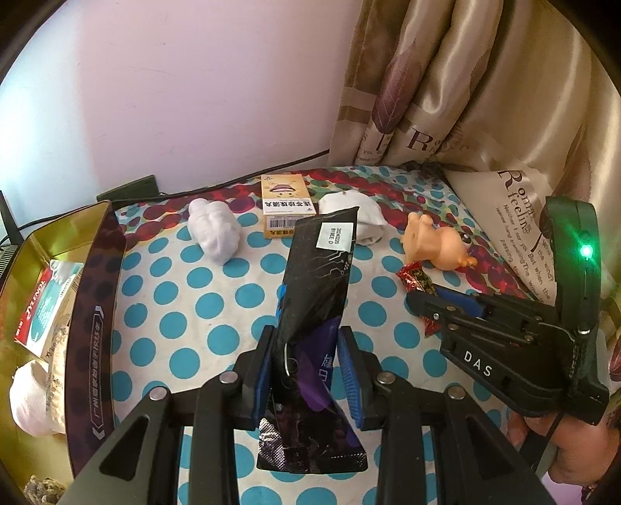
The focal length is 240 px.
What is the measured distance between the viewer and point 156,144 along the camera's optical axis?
0.767 ft

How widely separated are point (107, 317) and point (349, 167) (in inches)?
14.66

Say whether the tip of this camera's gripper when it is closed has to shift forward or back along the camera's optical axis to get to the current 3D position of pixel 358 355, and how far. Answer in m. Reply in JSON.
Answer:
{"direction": "back", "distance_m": 0.040}

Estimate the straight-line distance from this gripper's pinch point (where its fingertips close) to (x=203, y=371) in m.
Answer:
0.079

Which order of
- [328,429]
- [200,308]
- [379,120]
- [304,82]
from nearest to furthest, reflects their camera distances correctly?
1. [328,429]
2. [200,308]
3. [304,82]
4. [379,120]

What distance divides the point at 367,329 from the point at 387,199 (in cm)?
20.7

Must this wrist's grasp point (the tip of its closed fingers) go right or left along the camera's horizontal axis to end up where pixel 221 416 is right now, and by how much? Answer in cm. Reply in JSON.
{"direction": "left", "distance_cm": 2.5}

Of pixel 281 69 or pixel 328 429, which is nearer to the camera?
pixel 328 429

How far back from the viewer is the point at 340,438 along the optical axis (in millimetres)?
79

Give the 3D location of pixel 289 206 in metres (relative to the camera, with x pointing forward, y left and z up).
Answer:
(0.223, 0.016, 0.059)

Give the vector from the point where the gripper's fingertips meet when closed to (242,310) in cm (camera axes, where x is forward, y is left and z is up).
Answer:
(4.7, 4.9, 0.2)

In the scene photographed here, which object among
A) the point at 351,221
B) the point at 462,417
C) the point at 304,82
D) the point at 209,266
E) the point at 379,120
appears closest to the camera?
the point at 462,417

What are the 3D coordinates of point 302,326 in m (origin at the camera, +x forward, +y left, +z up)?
(0.108, 0.002, -0.027)

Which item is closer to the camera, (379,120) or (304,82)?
(304,82)

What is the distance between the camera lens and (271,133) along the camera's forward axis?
0.293m

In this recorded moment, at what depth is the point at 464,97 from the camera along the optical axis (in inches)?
8.69

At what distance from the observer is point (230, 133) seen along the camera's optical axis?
26.9cm

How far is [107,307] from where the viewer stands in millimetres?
146

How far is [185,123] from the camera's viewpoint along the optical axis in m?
0.233

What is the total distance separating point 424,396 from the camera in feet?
0.224

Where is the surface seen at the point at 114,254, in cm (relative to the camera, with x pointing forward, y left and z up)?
(17.5, 18.6, 1.4)

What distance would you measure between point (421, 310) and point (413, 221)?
9.3 cm

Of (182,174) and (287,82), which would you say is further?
(182,174)

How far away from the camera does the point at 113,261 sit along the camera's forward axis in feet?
0.568

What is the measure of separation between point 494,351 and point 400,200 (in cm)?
26.7

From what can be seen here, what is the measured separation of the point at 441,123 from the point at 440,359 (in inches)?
13.07

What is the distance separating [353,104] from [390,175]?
0.140 metres
